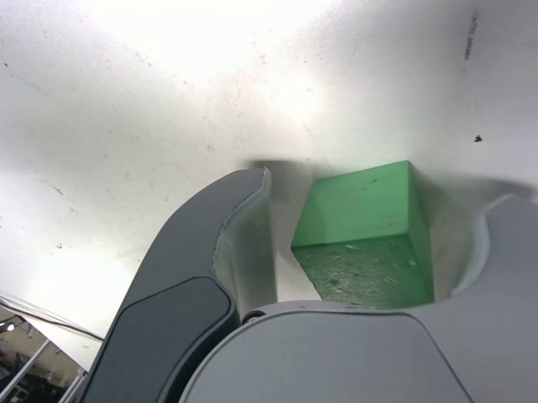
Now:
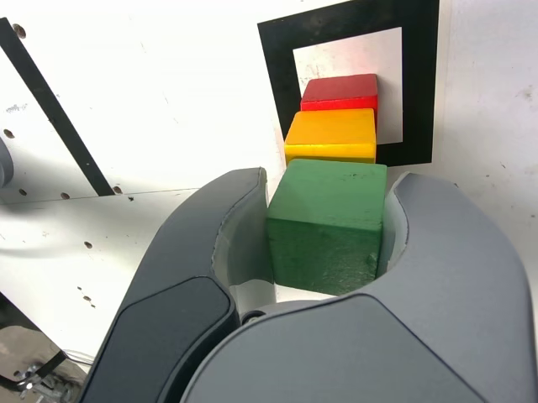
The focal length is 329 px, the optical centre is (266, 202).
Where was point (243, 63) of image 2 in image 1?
out of view
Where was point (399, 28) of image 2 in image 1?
out of view
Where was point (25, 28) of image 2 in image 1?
out of view
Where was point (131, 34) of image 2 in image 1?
out of view
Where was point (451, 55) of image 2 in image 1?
out of view
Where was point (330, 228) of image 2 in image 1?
moved
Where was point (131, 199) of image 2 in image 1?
out of view
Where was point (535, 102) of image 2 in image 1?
out of view
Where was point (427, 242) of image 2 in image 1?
moved
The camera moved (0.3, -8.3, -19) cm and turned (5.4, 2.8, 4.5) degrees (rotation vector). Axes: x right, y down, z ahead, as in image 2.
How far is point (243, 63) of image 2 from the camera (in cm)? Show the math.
Match in image 1: out of view, so can't triangulate
Depth ~ 20.8 cm
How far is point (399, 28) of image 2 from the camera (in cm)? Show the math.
Match in image 1: out of view, so can't triangulate
Depth ~ 17.9 cm
